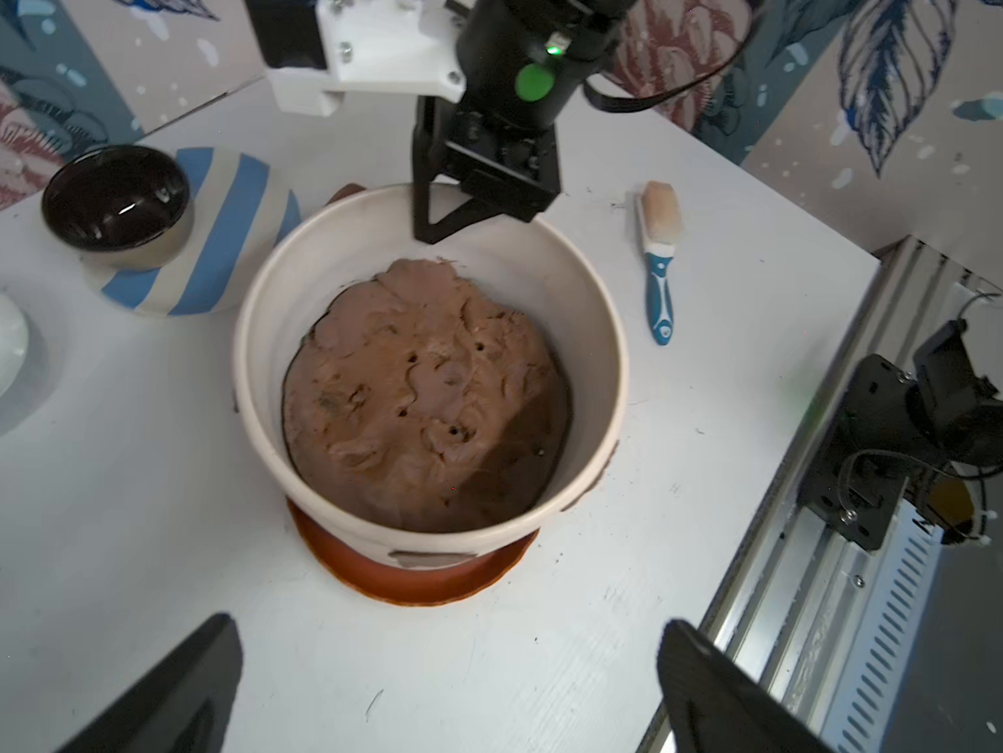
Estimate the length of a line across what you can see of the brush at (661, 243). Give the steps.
Real size ≈ 17.9 cm
Edges: (654, 181), (672, 336)
Size in pixels = sqrt((672 - 654)^2 + (336 - 181)^2) = 156 px
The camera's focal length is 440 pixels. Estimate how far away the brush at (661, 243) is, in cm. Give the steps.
Depth = focal length * real size / size in pixels = 440 * 17.9 / 156 = 50.5 cm
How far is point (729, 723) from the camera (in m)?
0.073
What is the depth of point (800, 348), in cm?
47.4
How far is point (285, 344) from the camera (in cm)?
27.1
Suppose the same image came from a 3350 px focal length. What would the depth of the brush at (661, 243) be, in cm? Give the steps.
Depth = focal length * real size / size in pixels = 3350 * 17.9 / 156 = 384.4 cm
